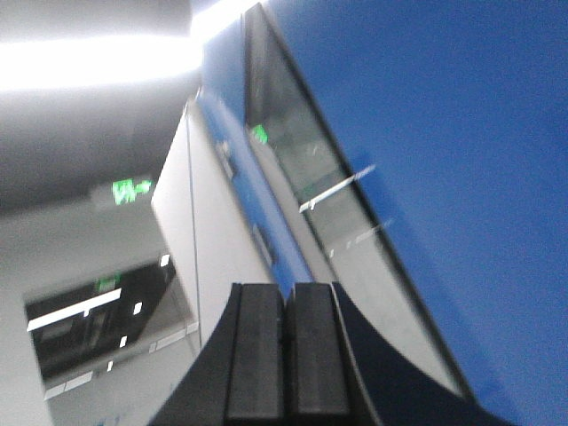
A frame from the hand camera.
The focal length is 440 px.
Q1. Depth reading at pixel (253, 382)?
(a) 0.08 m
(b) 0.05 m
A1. (a)

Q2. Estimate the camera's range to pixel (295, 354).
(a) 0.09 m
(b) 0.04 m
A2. (a)

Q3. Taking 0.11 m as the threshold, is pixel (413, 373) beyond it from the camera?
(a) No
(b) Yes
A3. (a)

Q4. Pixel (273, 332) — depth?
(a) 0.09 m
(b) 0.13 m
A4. (a)

